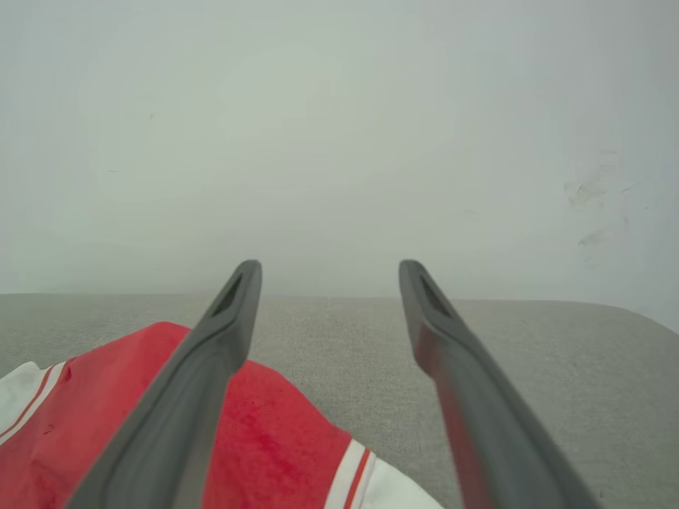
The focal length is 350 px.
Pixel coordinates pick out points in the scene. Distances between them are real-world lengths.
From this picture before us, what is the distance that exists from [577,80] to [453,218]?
0.892 feet

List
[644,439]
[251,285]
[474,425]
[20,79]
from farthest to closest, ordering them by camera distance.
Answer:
[20,79] > [644,439] > [251,285] > [474,425]

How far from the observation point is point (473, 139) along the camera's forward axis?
0.558 m

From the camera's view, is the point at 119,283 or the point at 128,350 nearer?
the point at 128,350

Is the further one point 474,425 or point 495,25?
point 495,25

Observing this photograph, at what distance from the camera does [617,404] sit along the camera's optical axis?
11.34 inches

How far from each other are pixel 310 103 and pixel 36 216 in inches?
24.67

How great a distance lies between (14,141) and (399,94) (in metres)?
0.742

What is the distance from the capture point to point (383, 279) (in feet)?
2.153

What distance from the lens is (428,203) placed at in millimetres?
600

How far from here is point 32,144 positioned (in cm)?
62.9

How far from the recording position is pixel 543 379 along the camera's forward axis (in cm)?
31.5

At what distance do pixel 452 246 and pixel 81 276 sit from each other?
776 mm

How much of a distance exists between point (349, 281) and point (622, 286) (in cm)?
48.9

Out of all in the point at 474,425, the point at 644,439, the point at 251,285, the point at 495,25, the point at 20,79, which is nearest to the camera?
the point at 474,425

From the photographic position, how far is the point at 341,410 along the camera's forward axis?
28.2cm

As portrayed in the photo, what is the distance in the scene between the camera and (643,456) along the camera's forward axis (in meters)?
0.242

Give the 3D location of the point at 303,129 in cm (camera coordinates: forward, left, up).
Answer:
(57.6, 6.2, 21.1)

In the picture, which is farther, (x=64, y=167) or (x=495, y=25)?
(x=64, y=167)

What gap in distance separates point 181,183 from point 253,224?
15.4cm

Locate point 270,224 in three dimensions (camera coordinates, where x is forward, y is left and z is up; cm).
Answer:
(63.9, 12.9, 5.7)

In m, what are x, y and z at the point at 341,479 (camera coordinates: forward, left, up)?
(0.199, -0.001, -0.131)

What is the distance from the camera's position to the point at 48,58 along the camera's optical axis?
57.1 centimetres
